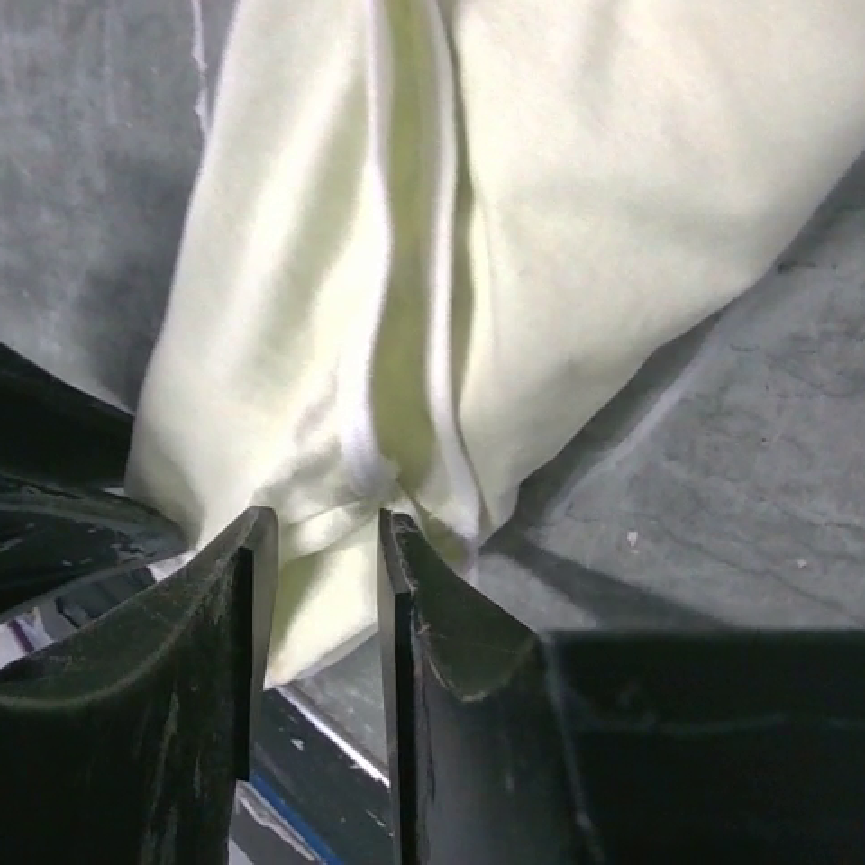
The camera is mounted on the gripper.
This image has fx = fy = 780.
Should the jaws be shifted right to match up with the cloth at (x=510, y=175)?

Yes

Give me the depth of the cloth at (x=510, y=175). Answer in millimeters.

103

